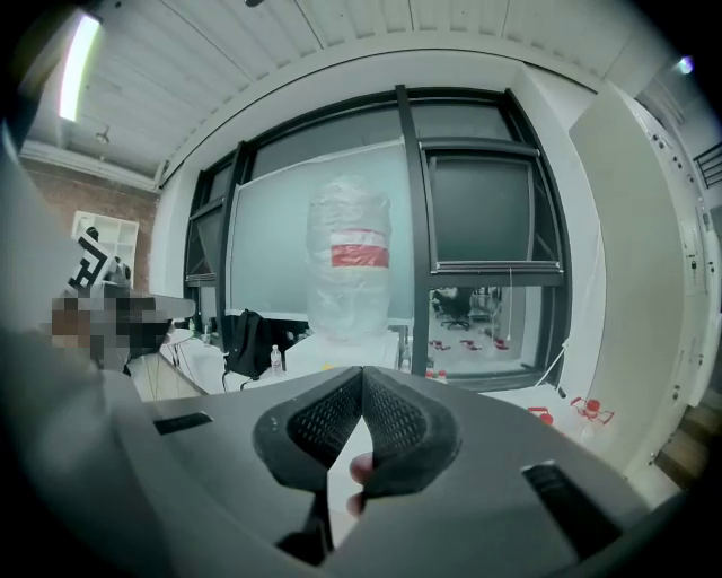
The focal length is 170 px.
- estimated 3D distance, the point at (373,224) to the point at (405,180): 78.1 centimetres
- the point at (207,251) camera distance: 150.5 centimetres
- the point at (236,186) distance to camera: 137.5 centimetres
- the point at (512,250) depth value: 81.9 centimetres
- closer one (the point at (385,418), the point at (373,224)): the point at (385,418)
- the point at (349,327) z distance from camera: 44.1 centimetres
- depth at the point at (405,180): 98.2 centimetres
